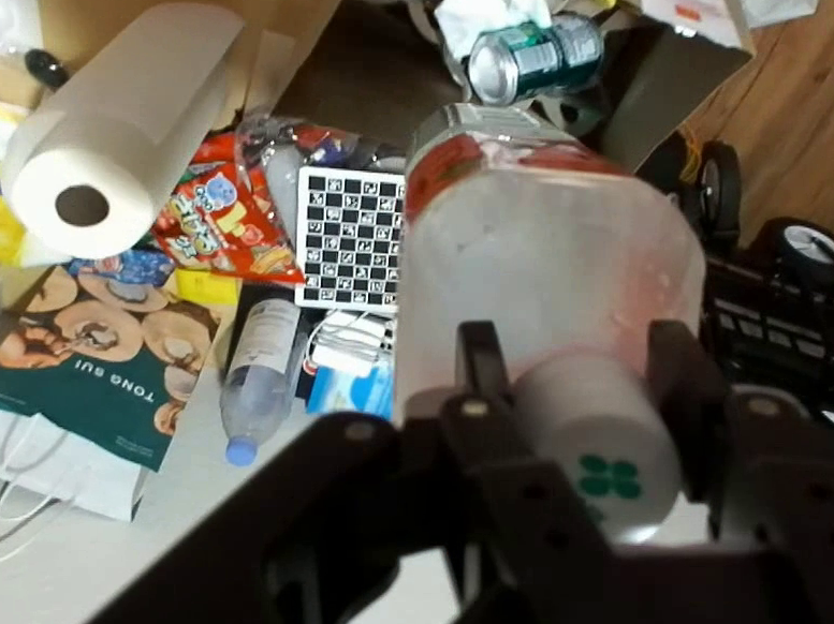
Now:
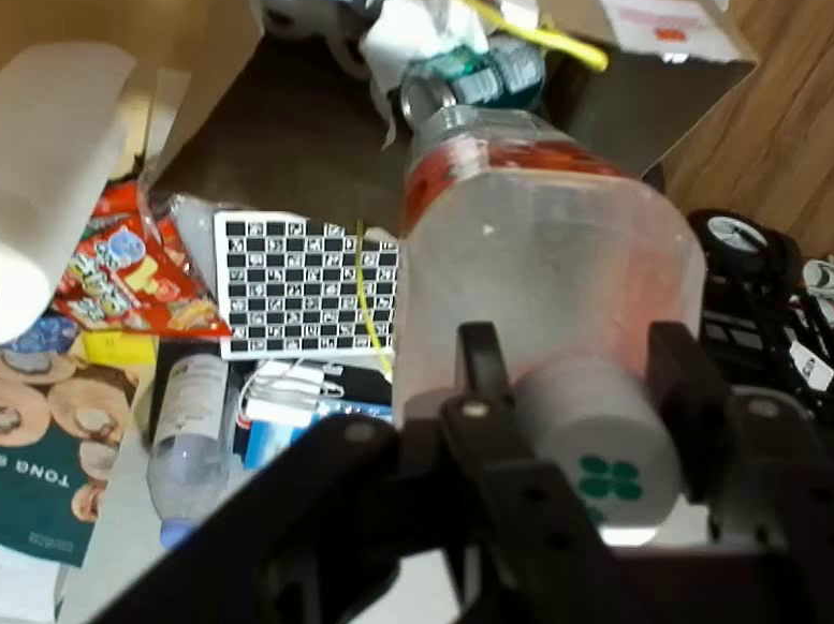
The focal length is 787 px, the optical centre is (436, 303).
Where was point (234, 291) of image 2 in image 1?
[311, 241]
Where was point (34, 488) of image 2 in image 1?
[124, 399]
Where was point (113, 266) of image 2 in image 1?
[208, 208]
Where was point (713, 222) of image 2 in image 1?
[790, 231]
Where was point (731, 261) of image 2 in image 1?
[803, 271]
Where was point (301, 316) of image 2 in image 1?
[368, 272]
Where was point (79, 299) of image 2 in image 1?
[176, 237]
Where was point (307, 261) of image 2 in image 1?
[378, 219]
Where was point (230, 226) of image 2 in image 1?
[312, 180]
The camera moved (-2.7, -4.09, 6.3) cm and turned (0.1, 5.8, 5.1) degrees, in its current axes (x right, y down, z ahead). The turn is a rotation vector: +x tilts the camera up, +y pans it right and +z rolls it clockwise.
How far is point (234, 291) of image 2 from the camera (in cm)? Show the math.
Match in image 1: (311, 241)
Lens distortion: small
With the camera's turn undone = (311, 241) rotated by (-0.1, -5.8, -5.1) degrees = (223, 256)
Parallax in y = 256 − 291 = -35 px
Pixels from centre = 256 − 303 = -47 px
Depth = (focal length × move down − pixels from centre × move ahead) ÷ parallax = (787 × (-4.09) − (-47) × 6.3) ÷ (-35) = (-3218.83 − (-296.1)) ÷ (-35) = -2922.73 ÷ (-35) = 83.5 cm
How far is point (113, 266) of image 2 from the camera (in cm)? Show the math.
Match in image 1: (208, 208)
Lens distortion: small
With the camera's turn undone = (208, 208) rotated by (-0.1, -5.8, -5.1) degrees = (111, 231)
Parallax in y = 231 − 266 = -35 px
Pixels from centre = 231 − 303 = -72 px
Depth = (focal length × move down − pixels from centre × move ahead) ÷ parallax = (787 × (-4.09) − (-72) × 6.3) ÷ (-35) = (-3218.83 − (-453.6)) ÷ (-35) = -2765.23 ÷ (-35) = 79.0 cm
